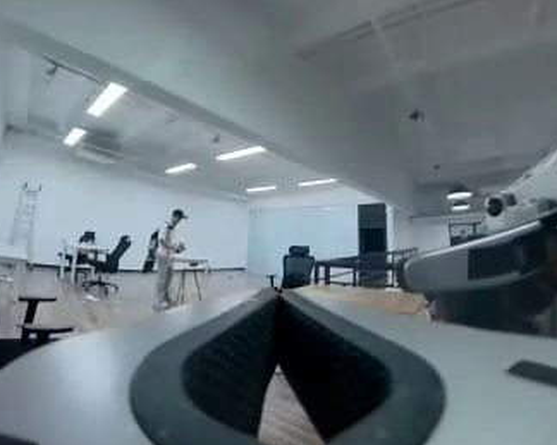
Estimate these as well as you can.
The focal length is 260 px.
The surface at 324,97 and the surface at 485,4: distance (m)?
About 2.15 m.
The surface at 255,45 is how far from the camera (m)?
About 2.06 m.
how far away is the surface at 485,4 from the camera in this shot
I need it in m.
About 1.57 m.
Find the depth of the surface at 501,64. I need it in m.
About 2.34 m.
